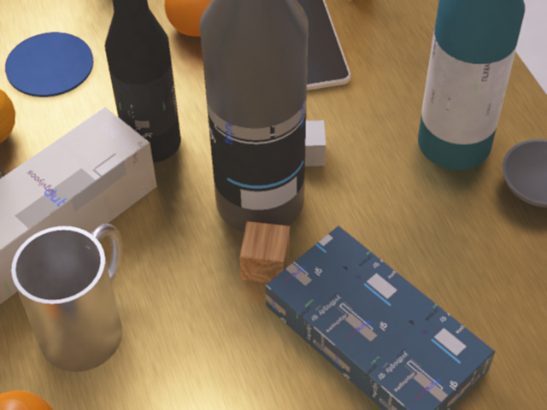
Query: Report the point-to-point distance between the cube seen at (264, 251) and point (444, 85). Report lengths in inches. Just the number.
Result: 9.0
Query: Quick check: how far is the coaster seen at (49, 64) from the mug seen at (64, 274)? Report lengths in inches. Just the number.
Result: 12.3
Query: Which lies at a shorter distance from the camera: the coaster seen at (49, 64) or the box seen at (377, 327)?
Result: box
Query: What's the camera's distance to the cube seen at (264, 251)? Report lengths in inches. Just the number.
Result: 36.8
Query: Determine whether the mug seen at (64, 274) is positioned at a distance of less than 60 in from the camera.
Result: Yes
Query: I'm trying to figure out if point (454, 25) or point (366, 114) is closer to the camera. Which?
Result: point (454, 25)
